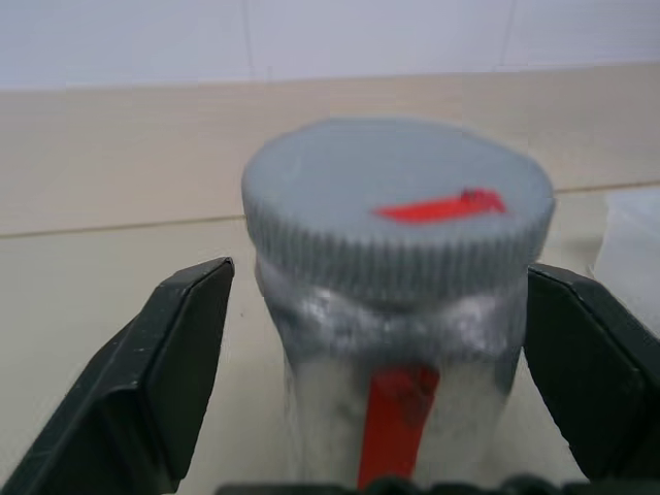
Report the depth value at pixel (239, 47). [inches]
20.8 inches from the camera.
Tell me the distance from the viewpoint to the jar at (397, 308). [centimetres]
6.0 centimetres.
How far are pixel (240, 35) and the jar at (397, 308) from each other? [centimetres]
My estimate is 55.6 centimetres.
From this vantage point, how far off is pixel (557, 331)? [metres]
I'd estimate 0.077 metres.
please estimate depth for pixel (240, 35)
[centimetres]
The depth is 52.1 centimetres.
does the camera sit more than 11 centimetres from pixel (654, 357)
No.
